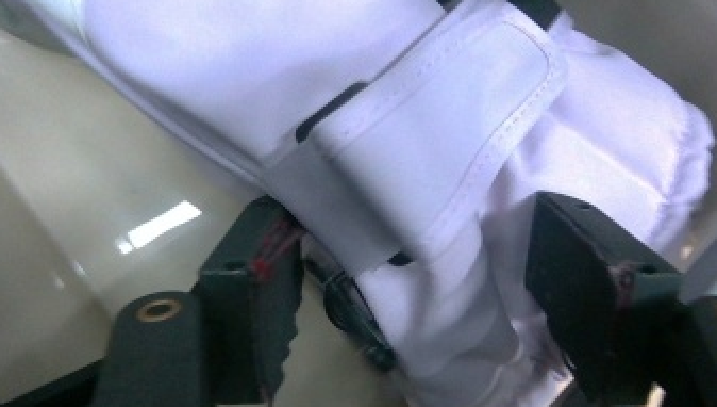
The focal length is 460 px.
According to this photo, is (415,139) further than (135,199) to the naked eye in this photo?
No

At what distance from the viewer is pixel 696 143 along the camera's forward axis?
0.369 ft

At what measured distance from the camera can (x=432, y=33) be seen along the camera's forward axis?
10.2cm

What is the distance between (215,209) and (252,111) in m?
0.07

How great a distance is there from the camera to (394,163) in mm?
97

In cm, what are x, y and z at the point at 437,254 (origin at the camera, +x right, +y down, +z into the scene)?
(1.8, 1.2, 10.4)

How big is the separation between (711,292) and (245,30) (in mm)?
110

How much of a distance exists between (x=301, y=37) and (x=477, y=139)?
0.148 feet

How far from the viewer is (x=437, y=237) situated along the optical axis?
0.10m

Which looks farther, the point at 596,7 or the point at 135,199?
the point at 135,199

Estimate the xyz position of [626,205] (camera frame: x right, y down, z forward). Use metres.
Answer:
(0.062, 0.000, 0.103)

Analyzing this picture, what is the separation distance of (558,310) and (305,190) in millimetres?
54

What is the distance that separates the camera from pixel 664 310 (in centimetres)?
6.8

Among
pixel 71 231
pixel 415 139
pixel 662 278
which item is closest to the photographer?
pixel 662 278

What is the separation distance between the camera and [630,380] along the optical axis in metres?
0.07

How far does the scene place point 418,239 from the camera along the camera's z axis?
100 millimetres

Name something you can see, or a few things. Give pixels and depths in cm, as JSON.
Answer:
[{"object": "bunched white cuff", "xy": [456, 307], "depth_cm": 11.1}]

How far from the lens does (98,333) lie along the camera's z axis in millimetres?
149
